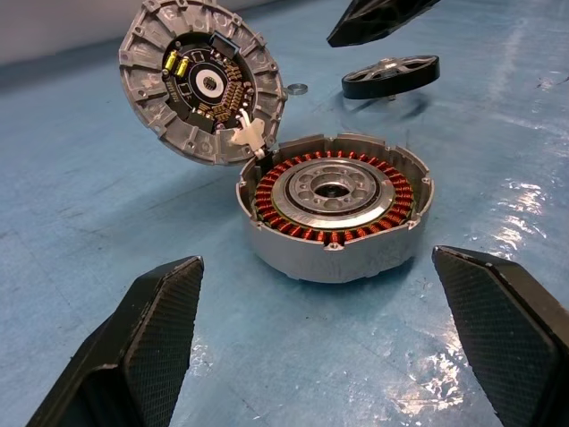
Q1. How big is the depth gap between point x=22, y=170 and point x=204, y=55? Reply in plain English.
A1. Depth difference is 6.8 centimetres.

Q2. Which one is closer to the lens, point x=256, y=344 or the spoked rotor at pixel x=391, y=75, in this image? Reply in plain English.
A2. Going with point x=256, y=344.

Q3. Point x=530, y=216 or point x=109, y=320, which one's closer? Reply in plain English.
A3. Point x=109, y=320.

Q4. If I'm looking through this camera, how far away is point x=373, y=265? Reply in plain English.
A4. It's 14.7 centimetres away.

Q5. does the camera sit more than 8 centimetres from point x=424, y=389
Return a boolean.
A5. true

